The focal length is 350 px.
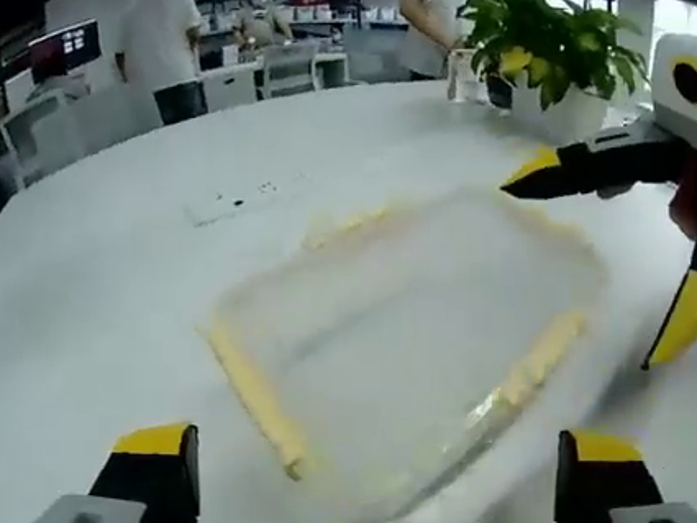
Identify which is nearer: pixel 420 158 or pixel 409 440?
pixel 409 440

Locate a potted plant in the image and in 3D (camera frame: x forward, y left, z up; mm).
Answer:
(551, 54), at (426, -325, 348)

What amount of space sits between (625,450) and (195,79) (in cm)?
275.8

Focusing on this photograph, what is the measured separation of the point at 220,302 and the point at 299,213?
129mm

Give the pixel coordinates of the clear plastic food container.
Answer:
[404,341]

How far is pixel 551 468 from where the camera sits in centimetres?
12.6

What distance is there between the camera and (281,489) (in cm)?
13.2

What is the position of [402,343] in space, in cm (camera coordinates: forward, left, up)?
(20.0, -3.2, -4.9)

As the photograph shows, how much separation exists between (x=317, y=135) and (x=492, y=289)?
413 mm

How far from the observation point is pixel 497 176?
0.399 metres

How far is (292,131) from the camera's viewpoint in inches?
22.41

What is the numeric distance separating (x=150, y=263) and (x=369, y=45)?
235.0 centimetres

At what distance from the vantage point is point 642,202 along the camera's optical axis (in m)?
0.357

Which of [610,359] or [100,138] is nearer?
[610,359]

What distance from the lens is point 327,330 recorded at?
0.212 metres

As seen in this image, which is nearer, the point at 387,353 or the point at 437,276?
the point at 387,353

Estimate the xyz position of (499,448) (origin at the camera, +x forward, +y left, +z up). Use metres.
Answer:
(0.141, -0.072, -0.092)

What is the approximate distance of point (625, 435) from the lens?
129 mm

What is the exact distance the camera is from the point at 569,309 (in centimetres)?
21.2
